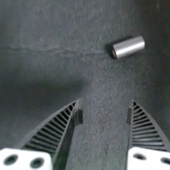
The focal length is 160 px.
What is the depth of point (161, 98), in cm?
18.1
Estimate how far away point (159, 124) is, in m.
0.176
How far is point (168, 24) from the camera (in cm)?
19.8
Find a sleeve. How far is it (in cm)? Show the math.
Position in the image: (129, 47)
Endpoints: (112, 53), (144, 41)
Size in pixels = sqrt((144 - 112)**2 + (53 - 41)**2) = 34 px
True size ~ 3.8 cm
Depth = focal length * true size / size in pixels = 160 * 3.8 / 34 = 17.9 cm
